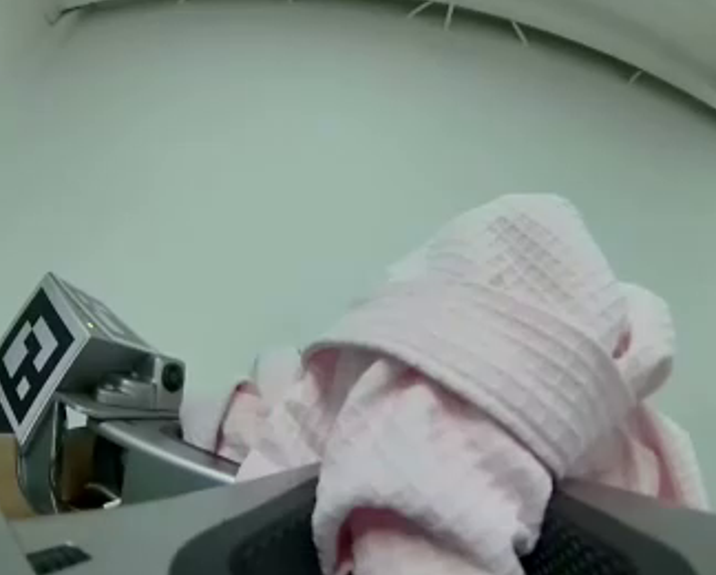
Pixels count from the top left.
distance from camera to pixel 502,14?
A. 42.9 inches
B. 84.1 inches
A
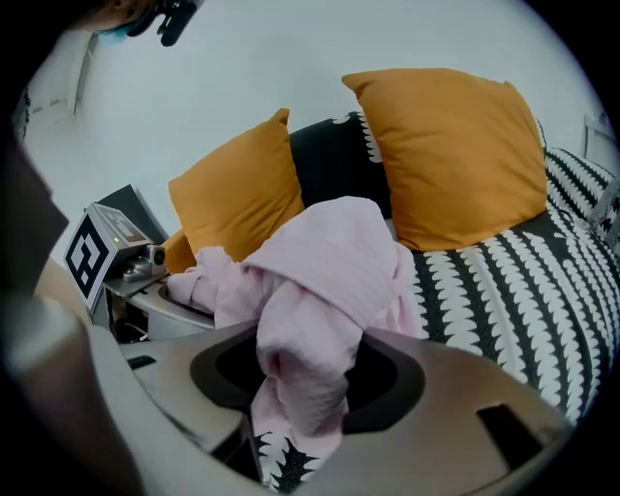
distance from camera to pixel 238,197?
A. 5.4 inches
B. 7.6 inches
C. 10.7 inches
C
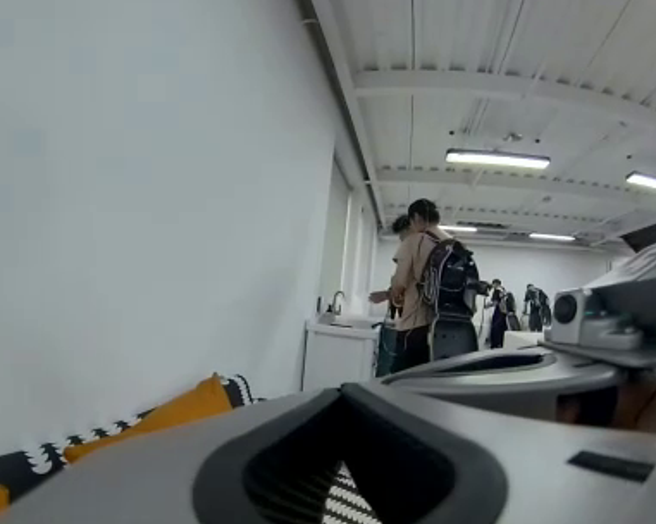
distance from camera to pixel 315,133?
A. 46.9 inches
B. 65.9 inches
B
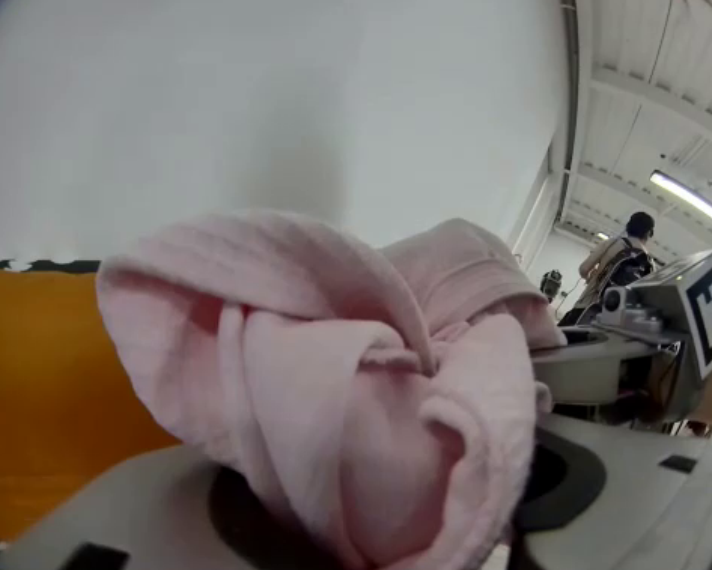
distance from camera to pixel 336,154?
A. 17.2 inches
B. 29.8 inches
A
